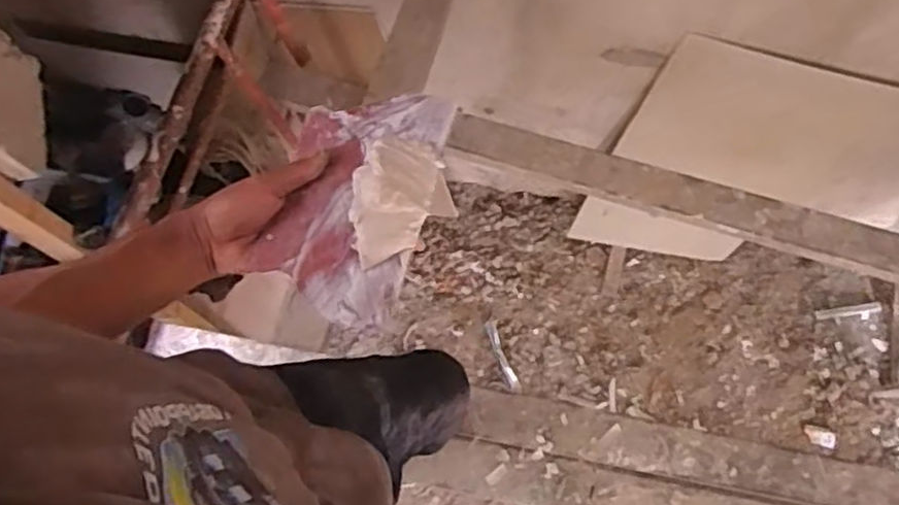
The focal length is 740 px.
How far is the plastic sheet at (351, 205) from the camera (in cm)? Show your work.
Edge pixels: (361, 107), (361, 331)
Actual span ≈ 19.6 cm
Span in pixels = 331 - 107 = 224 px
Distance = focal length * actual span / span in pixels = 740 * 19.6 / 224 = 64.8 cm
